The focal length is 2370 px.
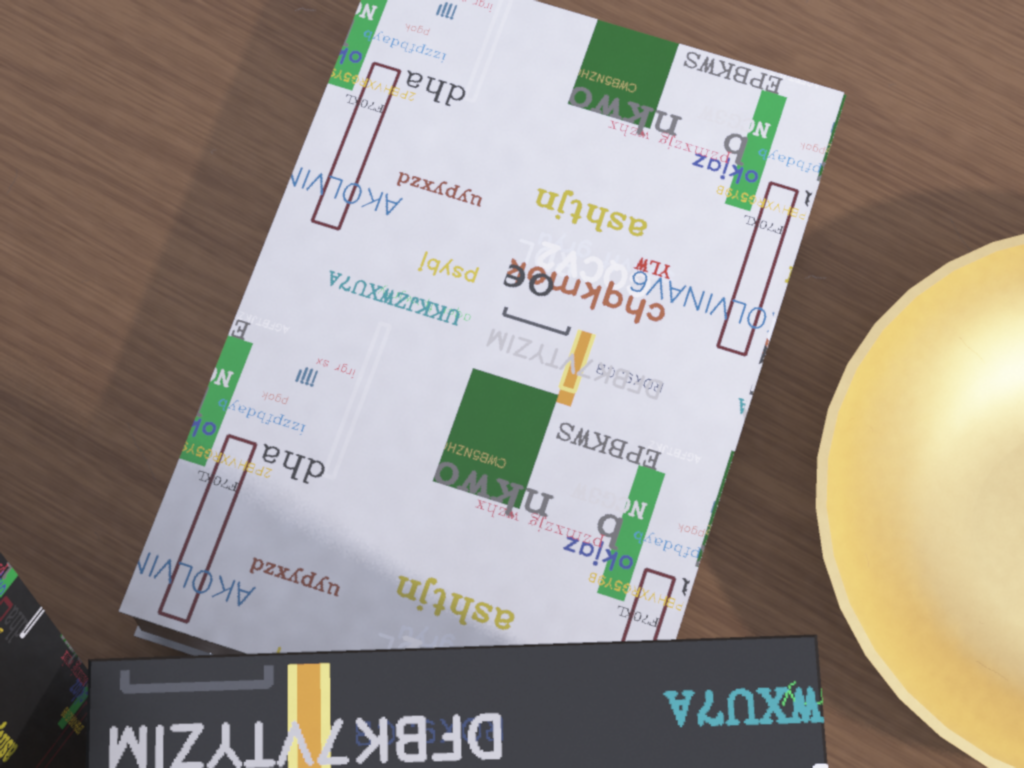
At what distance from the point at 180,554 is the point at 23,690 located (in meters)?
0.19

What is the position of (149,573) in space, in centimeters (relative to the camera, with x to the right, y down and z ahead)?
(-10.3, 5.4, 67.3)

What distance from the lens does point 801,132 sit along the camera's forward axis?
0.72 metres

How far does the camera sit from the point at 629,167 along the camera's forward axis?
28.17 inches

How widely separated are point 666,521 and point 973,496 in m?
0.10

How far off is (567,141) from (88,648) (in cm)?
20.8

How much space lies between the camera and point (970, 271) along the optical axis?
2.289 ft

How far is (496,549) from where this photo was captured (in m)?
0.68

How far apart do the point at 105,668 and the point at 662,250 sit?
0.27 meters

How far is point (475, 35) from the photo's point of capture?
73.0 centimetres

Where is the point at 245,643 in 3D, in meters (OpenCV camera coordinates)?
(-0.075, 0.073, 0.666)

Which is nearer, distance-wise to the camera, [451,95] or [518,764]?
[518,764]

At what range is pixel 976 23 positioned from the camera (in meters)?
0.77

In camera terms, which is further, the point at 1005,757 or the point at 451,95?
the point at 451,95

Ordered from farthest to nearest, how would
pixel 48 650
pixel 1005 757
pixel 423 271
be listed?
pixel 423 271
pixel 1005 757
pixel 48 650

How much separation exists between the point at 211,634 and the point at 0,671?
20.5 centimetres

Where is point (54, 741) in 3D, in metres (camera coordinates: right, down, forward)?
(-0.101, 0.079, 0.524)

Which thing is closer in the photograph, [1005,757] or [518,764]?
[518,764]

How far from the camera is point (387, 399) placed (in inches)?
27.18

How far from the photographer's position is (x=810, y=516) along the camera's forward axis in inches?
28.00

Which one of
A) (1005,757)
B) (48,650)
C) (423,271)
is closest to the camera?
(48,650)

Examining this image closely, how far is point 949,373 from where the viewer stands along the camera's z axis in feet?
2.33

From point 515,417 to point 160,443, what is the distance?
0.366ft
